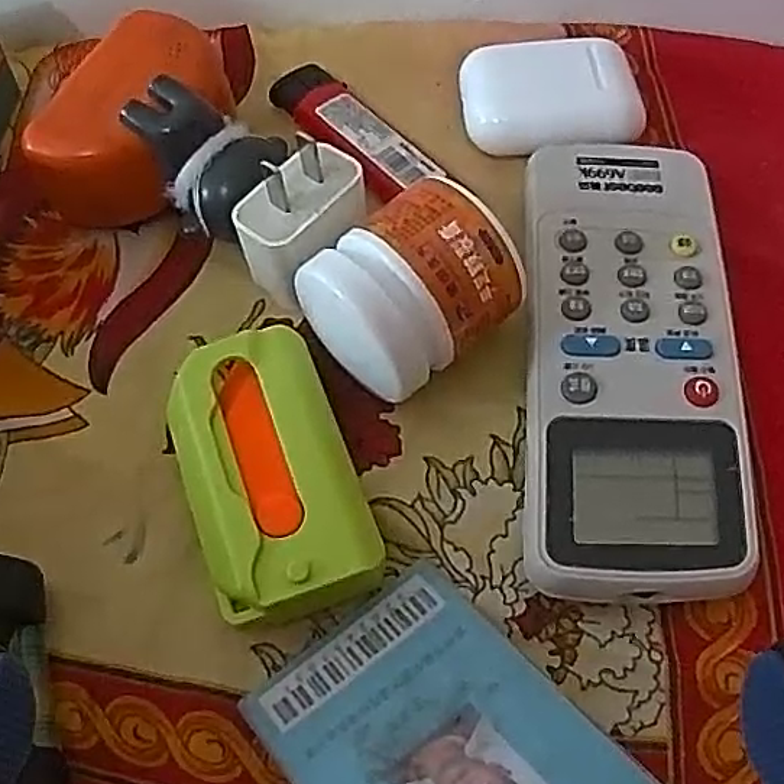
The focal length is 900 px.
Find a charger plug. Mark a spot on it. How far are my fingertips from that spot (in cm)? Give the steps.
Where the fingertips would meet: at (398, 643), depth ≈ 12.9 cm
Charger plug: at (297, 207), depth ≈ 22.7 cm
Ahead = object depth - fingertip depth = 22.7 - 12.9 = 9.8 cm
Right of the fingertips ≈ -2.5 cm
Down from the fingertips ≈ -8.6 cm
Distance = √(ahead² + right² + down²) = √(9.8² + (-2.5)² + (-8.6)²) = 13.3 cm
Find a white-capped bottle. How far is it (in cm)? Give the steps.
Pixel: (405, 301)
Opposite edges: (363, 224), (465, 352)
Size in the image = √((465 - 363)² + (352 - 224)²) = 164 px
Real size ≈ 3.9 cm
Depth = focal length × real size / size in the image = 900 × 3.9 / 164 = 21.4 cm
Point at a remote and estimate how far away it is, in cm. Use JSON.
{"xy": [637, 366], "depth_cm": 21.2}
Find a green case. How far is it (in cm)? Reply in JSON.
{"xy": [268, 489], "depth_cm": 20.3}
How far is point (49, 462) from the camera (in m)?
0.229
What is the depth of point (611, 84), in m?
0.253
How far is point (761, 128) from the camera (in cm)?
26.5
